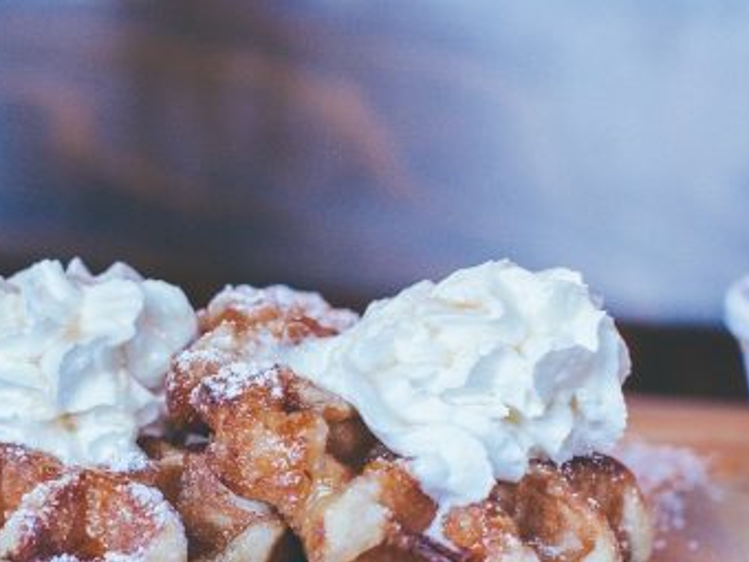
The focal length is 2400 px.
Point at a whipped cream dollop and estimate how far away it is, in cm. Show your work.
Location: (481, 375)
Endpoints: (291, 366), (626, 371)
Span in the image = sqrt((626 - 291)**2 + (371 - 366)**2) = 335 px
True span ~ 6.6 cm
Distance = focal length * true span / span in the image = 2400 * 6.6 / 335 = 47.3 cm
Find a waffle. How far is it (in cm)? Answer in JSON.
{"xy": [406, 525], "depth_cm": 46.2}
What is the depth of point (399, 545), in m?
0.460
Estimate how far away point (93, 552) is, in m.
0.466
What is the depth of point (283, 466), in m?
0.464
